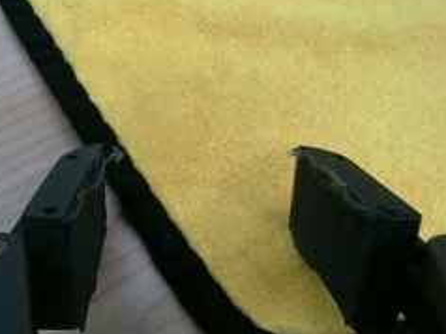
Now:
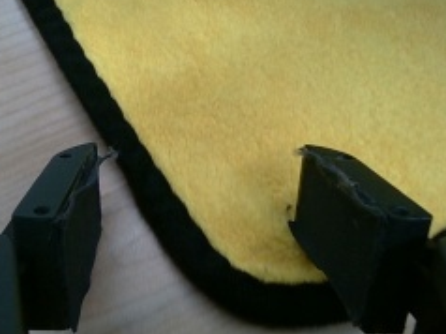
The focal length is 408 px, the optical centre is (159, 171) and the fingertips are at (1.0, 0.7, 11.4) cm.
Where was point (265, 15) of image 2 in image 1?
[273, 45]
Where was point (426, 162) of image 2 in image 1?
out of view
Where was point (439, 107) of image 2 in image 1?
out of view
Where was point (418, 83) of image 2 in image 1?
[437, 113]
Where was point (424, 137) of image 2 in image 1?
out of view
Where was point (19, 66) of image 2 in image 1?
[23, 115]
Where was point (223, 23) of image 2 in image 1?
[231, 56]
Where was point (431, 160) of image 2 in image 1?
out of view
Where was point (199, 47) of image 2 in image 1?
[207, 84]
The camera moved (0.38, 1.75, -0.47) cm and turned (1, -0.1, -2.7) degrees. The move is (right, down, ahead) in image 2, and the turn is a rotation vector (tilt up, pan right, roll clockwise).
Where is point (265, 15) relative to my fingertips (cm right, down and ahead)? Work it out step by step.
Same point in image 1: (273, 45)
Lens distortion: small
Corrected for the turn = (273, 45) rotated by (-1, 0.1, 2.7) degrees = (279, 58)
Parallax in y = 58 - 15 = 43 px
Pixels from centre = 58 - 171 = -113 px
Depth = (focal length · move down - pixels from centre · move ahead) / parallax = (408 · 1.75 - (-113) · (-0.47)) / 43 = (714 - 53.11) / 43 = 660.89 / 43 = 15.4 cm
Right of the camera = (x - centre x) · depth / focal length = (265 - 159) · 15.4 / 408 = 4.0 cm
Down from the camera = (y - centre y) · depth / focal length = (15 - 171) · 15.4 / 408 = -5.9 cm
From the fingertips = (right, down, depth) - fingertips = (4.0, -5.9, 15.4) - (1.0, 0.7, 11.4) = (3.0, -6.6, 4.0) cm
Between the fingers? no
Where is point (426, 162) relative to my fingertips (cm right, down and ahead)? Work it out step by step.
Same point in image 1: out of view, so can't triangulate
Depth by eye ≈ 12.3 cm
Right of the camera = (x - centre x) · depth / focal length = (426 - 159) · 12.3 / 408 = 8.0 cm
Down from the camera = (y - centre y) · depth / focal length = (162 - 171) · 12.3 / 408 = -0.3 cm
From the fingertips = (right, down, depth) - fingertips = (8.0, -0.3, 12.3) - (1.0, 0.7, 11.4) = (7.0, -1.0, 0.9) cm
Between the fingers? no
